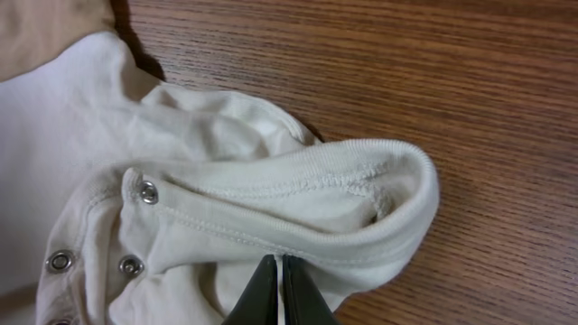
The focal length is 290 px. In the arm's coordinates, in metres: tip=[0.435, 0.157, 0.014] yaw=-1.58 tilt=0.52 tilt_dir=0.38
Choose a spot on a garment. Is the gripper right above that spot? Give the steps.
Garment: at (264, 190)
Going straight down, the gripper lands at: (297, 252)
Offset right in the image ≈ -0.011 m
Offset up in the image ≈ 0.025 m
Image right, in the arm's axes = (cos(yaw), sin(yaw)) = (cos(-1.58), sin(-1.58)) = (-0.009, -1.000)
Image up, in the arm's axes = (-sin(yaw), cos(yaw)) = (1.000, -0.009)
Move = offset right × image right + offset up × image up = -0.011 × (-0.009, -1.000) + 0.025 × (1.000, -0.009) = (0.025, 0.011) m
Target = tip + move = (0.435, 0.157) + (0.025, 0.011) = (0.460, 0.168) m
Length of the move = √(0.025² + 0.011²) = 0.027 m
Lined up (within 0.02 m)? 0.027 ≥ 0.02, so no
